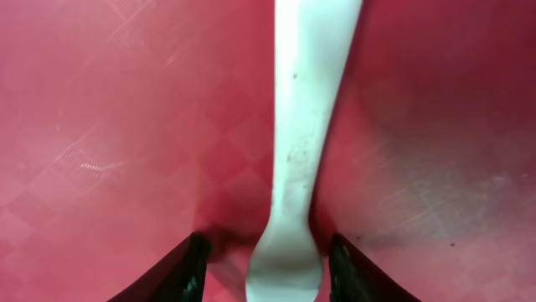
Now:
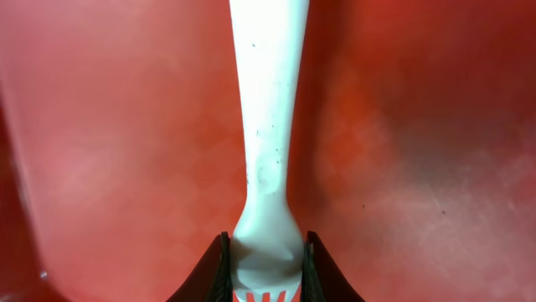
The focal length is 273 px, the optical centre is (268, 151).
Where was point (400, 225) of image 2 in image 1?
[401, 258]
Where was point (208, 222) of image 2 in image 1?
hidden
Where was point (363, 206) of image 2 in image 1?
[359, 238]
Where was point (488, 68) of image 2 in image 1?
[514, 79]
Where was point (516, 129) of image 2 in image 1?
out of view
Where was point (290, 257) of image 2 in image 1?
moved
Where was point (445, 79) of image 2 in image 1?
[460, 93]
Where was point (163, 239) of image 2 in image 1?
[127, 273]
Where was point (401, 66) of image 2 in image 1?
[407, 77]
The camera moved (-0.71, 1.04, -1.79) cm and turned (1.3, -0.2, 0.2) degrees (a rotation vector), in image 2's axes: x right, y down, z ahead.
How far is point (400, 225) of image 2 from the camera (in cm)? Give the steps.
In image 1: (401, 258)
Lens distortion: small
With the camera's turn undone = (401, 258) rotated by (-1.3, 0.2, -0.2) degrees = (404, 265)
Parallax in y = 265 − 225 = 40 px
Pixels from centre = 265 − 151 = 114 px
Depth = (focal length × move down − pixels from centre × move ahead) ÷ parallax = (273 × 1.04 − 114 × (-1.79)) ÷ 40 = (283.92 − (-204.06)) ÷ 40 = 487.98 ÷ 40 = 12.2 cm
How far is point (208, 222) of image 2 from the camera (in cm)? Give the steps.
In image 1: hidden, so can't triangulate
Depth ≈ 11.9 cm
